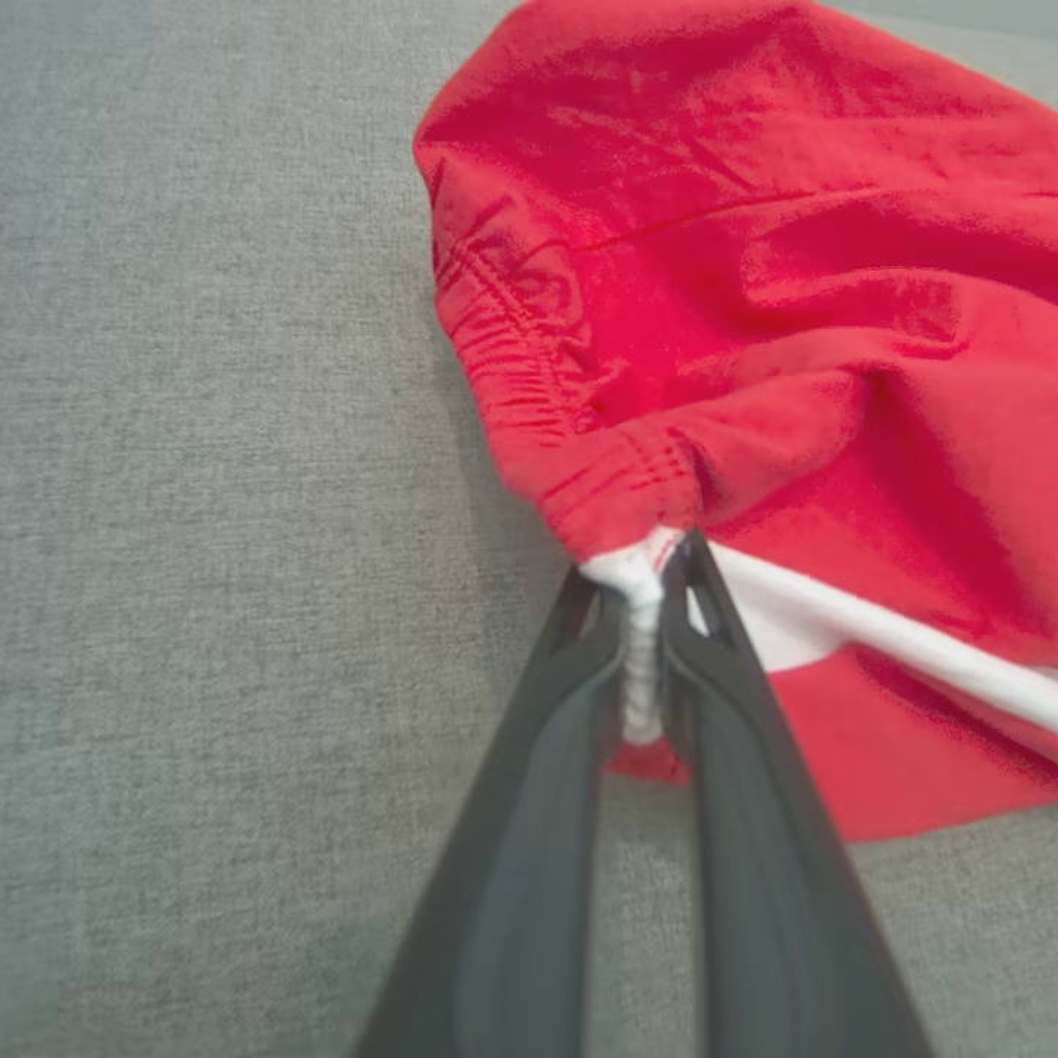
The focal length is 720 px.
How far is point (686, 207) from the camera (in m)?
0.165
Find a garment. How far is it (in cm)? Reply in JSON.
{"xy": [860, 332], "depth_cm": 15.0}
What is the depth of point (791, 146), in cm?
16.2
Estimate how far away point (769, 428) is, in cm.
12.8
